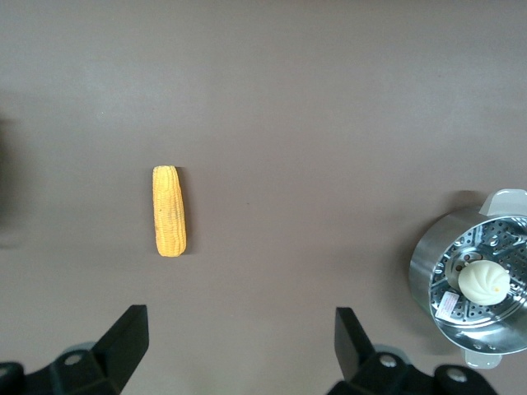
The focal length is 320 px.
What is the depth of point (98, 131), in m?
0.543
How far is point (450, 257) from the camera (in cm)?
57.9
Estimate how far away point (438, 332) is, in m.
0.605
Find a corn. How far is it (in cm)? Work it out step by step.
Pixel: (169, 214)
Endpoints: (164, 165), (172, 256)
Size in pixels = sqrt((172 - 164)^2 + (256 - 165)^2) = 91 px
Physical size: about 15.4 cm
Depth = focal length * physical size / size in pixels = 320 * 15.4 / 91 = 54.2 cm
